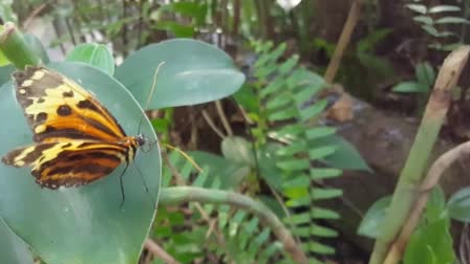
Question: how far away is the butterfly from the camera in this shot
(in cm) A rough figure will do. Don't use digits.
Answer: Twenty-four centimetres.

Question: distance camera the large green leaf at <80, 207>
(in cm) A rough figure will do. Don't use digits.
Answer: Twenty-three centimetres.

